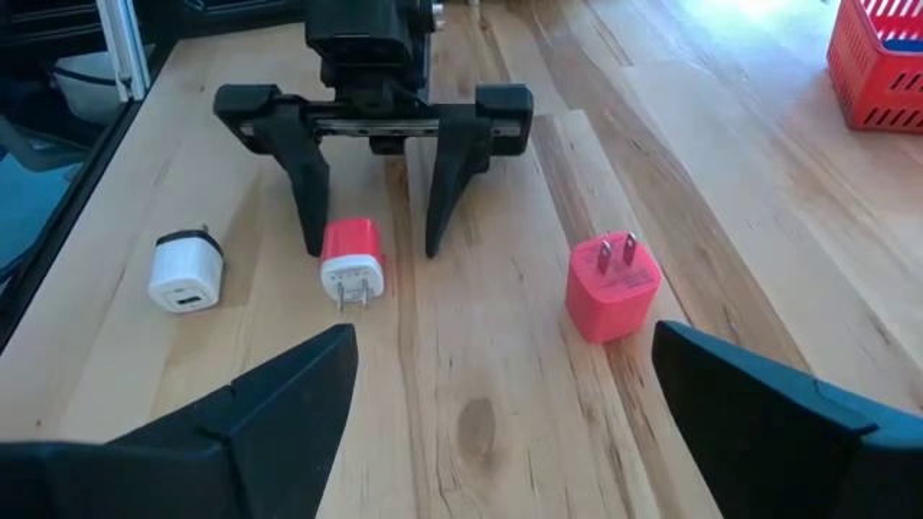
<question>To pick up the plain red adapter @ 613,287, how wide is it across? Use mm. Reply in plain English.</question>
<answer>About 46mm across.</answer>
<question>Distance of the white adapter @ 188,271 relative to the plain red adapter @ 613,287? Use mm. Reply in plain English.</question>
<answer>Around 212mm, point to point.</answer>
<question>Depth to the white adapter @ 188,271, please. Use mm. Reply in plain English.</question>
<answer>The camera is 241mm from the white adapter @ 188,271.</answer>
